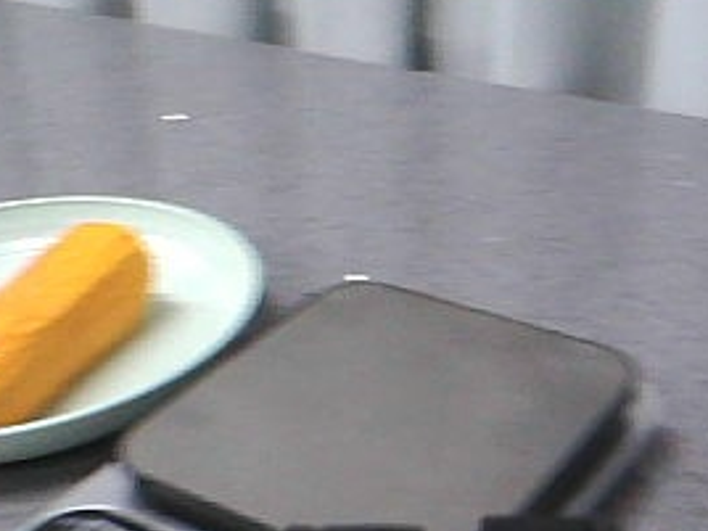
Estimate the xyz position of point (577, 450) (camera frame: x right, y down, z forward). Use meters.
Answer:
(0.071, 0.059, 0.412)

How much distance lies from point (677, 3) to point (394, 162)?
0.192 metres

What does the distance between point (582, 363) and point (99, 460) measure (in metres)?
0.178

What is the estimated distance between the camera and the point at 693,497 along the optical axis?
1.450 feet

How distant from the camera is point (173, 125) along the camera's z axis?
781 mm

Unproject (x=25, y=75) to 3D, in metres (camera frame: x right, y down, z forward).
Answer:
(-0.216, -0.125, 0.872)

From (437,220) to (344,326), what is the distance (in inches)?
6.83

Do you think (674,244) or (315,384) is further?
(674,244)

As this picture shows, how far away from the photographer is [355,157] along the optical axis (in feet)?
2.373

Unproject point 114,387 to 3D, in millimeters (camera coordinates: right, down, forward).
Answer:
(-93, 47, 514)

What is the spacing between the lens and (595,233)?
625mm

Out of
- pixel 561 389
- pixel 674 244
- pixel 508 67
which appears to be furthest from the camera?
pixel 508 67

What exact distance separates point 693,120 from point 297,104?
240 millimetres

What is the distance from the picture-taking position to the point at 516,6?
2.632ft

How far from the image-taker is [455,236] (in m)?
0.629

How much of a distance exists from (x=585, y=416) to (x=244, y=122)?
406mm

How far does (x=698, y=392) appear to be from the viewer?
1.635 feet

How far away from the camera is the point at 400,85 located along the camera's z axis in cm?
82.6

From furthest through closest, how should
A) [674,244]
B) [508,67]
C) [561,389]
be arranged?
[508,67]
[674,244]
[561,389]

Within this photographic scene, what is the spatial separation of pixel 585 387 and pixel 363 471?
8.6 centimetres

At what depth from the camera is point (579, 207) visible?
65.3 cm

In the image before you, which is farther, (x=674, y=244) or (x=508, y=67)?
(x=508, y=67)

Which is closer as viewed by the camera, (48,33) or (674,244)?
(674,244)
